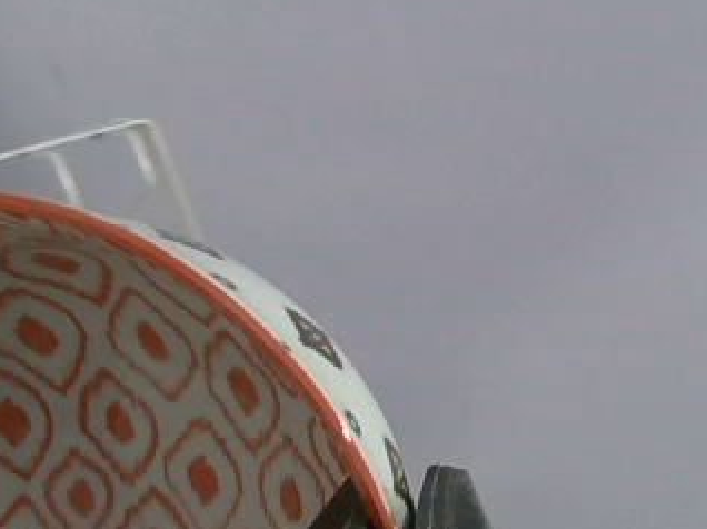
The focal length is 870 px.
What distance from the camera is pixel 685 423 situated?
61.6 centimetres

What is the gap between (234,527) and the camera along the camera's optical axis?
17.4 cm

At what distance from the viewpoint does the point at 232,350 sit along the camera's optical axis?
0.16 m

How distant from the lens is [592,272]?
2.028 feet

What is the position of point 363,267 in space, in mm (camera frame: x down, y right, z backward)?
(3, 8, -651)

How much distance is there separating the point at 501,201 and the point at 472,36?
113 millimetres

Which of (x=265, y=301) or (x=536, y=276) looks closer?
(x=265, y=301)

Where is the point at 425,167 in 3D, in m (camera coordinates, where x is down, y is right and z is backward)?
(-0.068, 0.053, -0.634)

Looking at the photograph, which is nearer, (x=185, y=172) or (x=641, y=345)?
(x=641, y=345)

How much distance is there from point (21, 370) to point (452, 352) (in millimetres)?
488

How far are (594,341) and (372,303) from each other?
0.17 meters

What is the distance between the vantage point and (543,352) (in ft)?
2.07

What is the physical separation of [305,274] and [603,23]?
27.3cm

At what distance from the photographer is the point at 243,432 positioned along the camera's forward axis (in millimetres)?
170

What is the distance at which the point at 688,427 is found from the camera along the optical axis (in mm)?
615

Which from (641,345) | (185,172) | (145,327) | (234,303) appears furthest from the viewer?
(185,172)

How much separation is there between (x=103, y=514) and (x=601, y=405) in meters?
0.51

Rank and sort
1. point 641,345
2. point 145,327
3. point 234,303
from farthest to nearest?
point 641,345 → point 145,327 → point 234,303

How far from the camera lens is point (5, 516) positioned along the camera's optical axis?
0.605 ft

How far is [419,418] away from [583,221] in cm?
19.1

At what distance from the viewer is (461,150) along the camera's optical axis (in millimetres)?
628

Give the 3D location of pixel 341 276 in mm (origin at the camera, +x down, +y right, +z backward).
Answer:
(10, -8, -654)
